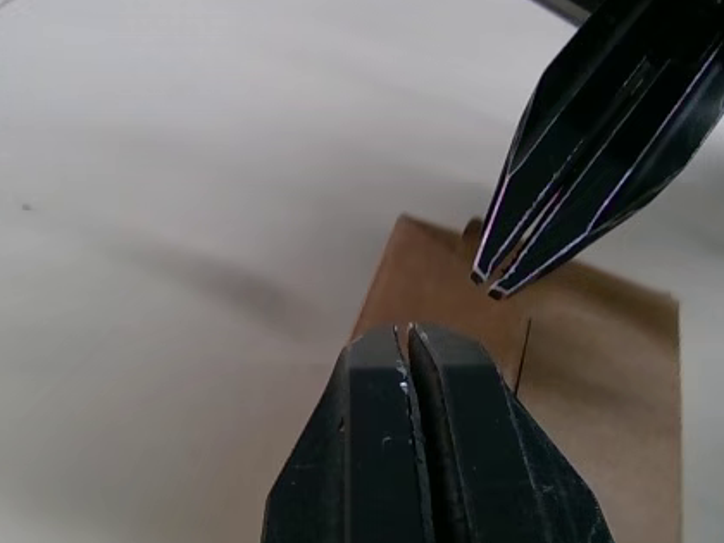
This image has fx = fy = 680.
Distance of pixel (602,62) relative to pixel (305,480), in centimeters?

around 9.3 centimeters

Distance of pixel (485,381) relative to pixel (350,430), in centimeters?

around 1.6 centimeters

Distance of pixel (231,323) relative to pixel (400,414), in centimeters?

around 14.0 centimeters

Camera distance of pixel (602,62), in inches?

around 4.8 inches

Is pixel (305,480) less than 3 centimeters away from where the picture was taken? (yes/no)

no

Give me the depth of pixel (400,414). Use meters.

around 0.069 meters

